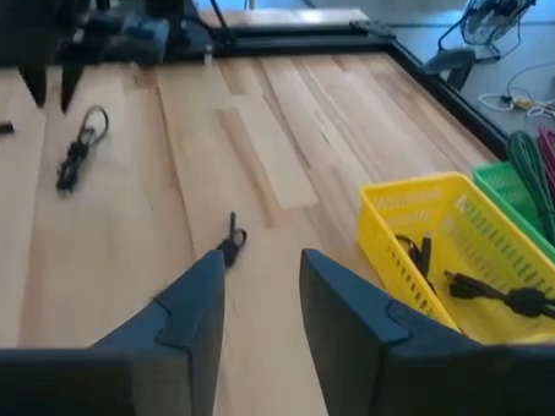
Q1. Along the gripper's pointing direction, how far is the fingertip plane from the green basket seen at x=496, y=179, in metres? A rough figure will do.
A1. About 0.26 metres along the axis.

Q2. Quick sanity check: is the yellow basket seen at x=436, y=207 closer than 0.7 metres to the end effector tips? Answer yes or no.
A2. Yes.

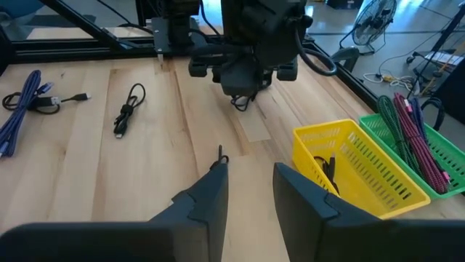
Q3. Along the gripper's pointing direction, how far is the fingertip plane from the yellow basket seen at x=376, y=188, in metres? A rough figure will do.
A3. About 0.19 metres along the axis.

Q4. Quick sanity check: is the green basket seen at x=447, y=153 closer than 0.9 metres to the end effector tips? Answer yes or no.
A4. Yes.

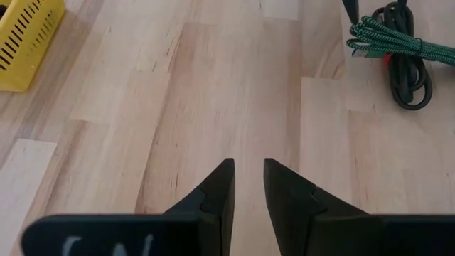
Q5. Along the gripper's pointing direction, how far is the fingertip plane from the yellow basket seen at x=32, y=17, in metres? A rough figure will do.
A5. About 0.16 metres along the axis.

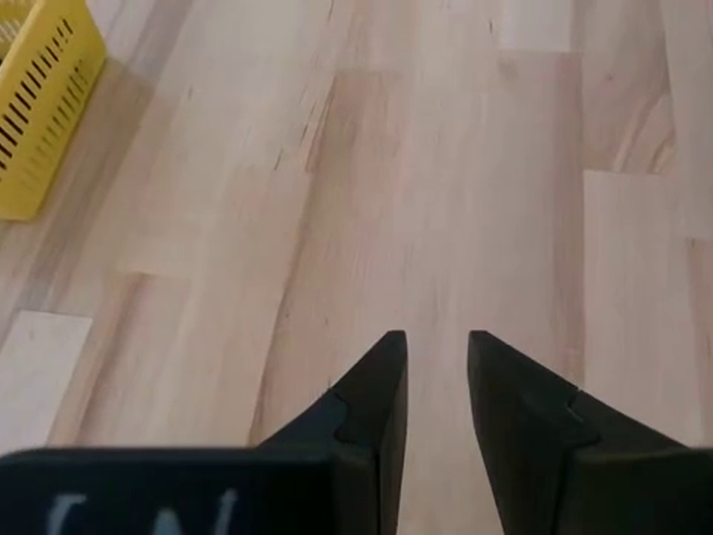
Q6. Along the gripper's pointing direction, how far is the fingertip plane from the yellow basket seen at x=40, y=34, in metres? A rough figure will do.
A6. About 0.17 metres along the axis.

